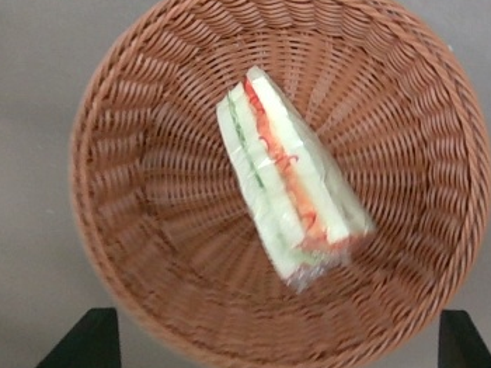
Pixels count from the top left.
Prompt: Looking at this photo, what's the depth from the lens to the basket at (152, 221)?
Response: 16.7 in

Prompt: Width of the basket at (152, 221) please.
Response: 11.4 in

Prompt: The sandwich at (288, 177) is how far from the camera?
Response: 12.9 in

